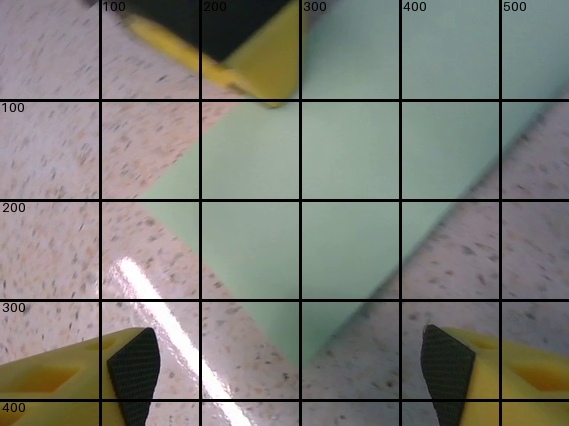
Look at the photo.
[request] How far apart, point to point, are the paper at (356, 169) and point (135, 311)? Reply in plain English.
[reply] Taking depth into account, the paper at (356, 169) and point (135, 311) are 0.118 m apart.
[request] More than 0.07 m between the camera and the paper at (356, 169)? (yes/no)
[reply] yes
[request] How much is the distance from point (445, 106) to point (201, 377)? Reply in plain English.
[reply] The actual distance between point (445, 106) and point (201, 377) is close to 0.159 m.
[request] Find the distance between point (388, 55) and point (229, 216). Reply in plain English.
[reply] Measured in 3D, the distance from point (388, 55) to point (229, 216) is 0.107 m.
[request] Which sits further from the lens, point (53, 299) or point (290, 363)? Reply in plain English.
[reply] Given point (290, 363) and point (53, 299), the farther one from the lens is point (53, 299).
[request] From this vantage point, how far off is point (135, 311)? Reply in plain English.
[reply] Relative to the camera, point (135, 311) sits at a depth of 0.156 m.
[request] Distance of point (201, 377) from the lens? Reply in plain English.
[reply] Point (201, 377) appears at a camera distance of 0.145 m.
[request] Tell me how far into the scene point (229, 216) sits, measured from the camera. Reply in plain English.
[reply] From the viewpoint of this photo, point (229, 216) is 0.158 m away.
